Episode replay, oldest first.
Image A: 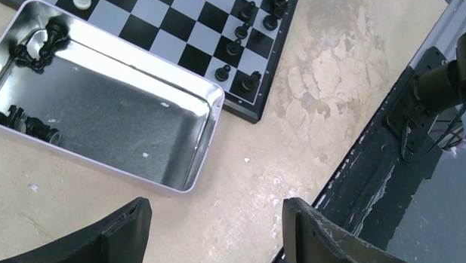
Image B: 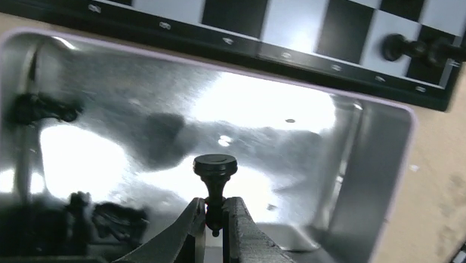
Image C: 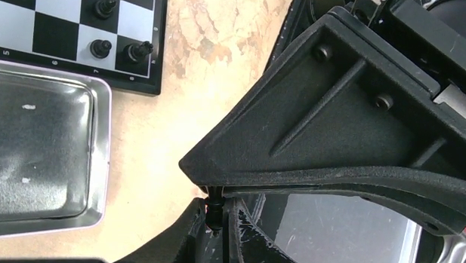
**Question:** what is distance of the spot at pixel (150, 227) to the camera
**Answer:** The spot at pixel (150, 227) lies at roughly 0.325 m from the camera.

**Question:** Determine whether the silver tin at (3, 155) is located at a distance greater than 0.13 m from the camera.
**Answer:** Yep.

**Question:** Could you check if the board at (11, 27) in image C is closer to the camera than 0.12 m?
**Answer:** Nope.

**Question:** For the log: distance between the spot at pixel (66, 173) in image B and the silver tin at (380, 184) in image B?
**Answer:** The vector from the spot at pixel (66, 173) in image B to the silver tin at (380, 184) in image B has a length of 0.178 m.

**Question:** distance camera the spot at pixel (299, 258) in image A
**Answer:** The camera is separated from the spot at pixel (299, 258) in image A by 0.120 m.

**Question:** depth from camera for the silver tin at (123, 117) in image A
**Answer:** Looking through the camera, the silver tin at (123, 117) in image A is about 0.330 m away.

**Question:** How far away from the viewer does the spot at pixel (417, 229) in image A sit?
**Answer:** From where the picture was taken, the spot at pixel (417, 229) in image A is about 0.429 m away.

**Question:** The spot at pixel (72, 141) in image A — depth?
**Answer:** The estimated depth of the spot at pixel (72, 141) in image A from the camera is 0.305 m.

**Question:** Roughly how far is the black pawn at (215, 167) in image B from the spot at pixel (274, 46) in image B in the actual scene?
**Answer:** The direct distance between the black pawn at (215, 167) in image B and the spot at pixel (274, 46) in image B works out to 0.077 m.

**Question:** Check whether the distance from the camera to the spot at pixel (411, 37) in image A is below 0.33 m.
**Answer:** Nope.

